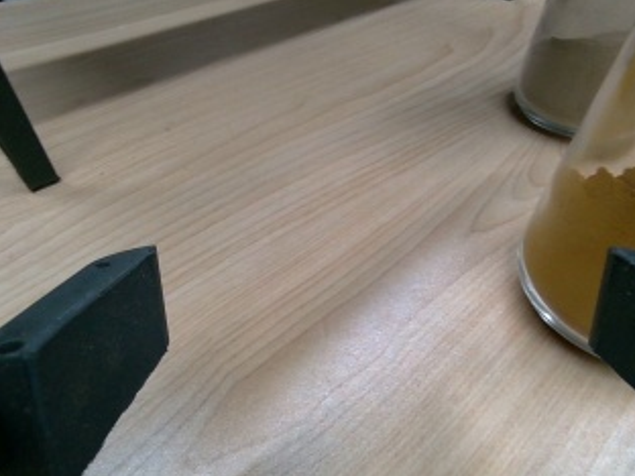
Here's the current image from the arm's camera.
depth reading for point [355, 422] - 13.6 centimetres
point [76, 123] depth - 26.3 centimetres
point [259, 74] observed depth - 31.2 centimetres
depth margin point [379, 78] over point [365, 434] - 17.4 centimetres
